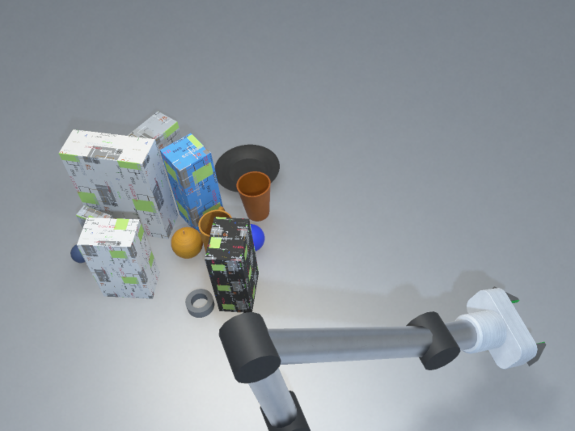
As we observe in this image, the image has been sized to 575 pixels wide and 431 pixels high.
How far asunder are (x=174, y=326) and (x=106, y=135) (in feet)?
1.252

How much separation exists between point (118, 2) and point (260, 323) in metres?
1.460

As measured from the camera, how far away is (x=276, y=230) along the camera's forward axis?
4.459ft

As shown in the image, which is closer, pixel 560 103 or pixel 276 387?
pixel 276 387

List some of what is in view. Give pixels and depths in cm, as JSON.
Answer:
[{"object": "cup", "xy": [255, 187], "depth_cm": 137.0}, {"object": "box", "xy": [232, 264], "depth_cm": 111.7}]

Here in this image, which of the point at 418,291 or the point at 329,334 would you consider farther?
the point at 418,291

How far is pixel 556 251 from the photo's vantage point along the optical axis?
128.1 centimetres

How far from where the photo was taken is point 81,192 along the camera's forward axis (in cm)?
130.4

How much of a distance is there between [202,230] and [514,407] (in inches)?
25.08

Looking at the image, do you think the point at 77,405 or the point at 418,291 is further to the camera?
the point at 418,291

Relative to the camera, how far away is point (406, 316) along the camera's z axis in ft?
3.978

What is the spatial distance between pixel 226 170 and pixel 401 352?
715 mm

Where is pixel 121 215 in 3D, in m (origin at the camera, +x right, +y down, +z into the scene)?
(-0.336, 0.000, 1.334)

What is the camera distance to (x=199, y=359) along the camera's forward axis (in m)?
1.186

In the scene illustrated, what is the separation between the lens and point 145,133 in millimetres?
1451

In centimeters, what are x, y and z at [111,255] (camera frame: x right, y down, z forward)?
(-31.3, 7.0, 116.7)

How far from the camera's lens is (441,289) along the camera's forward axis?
124.3 centimetres

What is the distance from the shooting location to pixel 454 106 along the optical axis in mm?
1560
